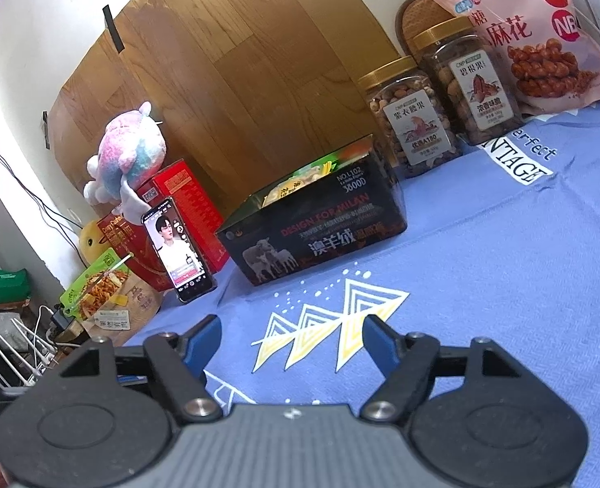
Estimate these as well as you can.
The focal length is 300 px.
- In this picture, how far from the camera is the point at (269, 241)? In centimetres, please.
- 34.2 cm
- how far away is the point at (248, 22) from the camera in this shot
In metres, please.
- 0.397 m
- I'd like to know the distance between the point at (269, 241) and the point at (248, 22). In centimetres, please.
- 36.8 cm
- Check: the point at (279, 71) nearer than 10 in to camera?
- No
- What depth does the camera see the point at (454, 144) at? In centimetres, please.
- 36.4 cm
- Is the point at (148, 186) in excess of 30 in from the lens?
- No
